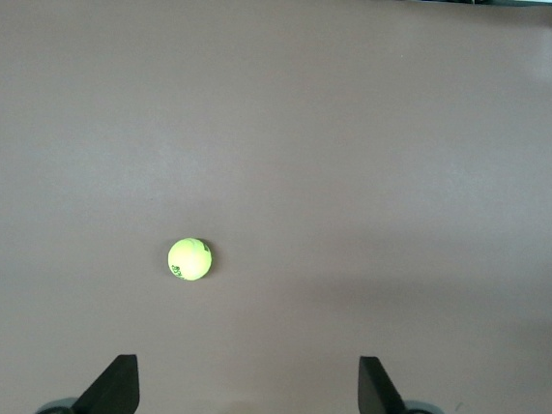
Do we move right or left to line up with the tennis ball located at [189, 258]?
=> left
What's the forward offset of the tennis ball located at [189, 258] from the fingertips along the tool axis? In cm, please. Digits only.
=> 42.2
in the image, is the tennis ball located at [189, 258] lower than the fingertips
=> no
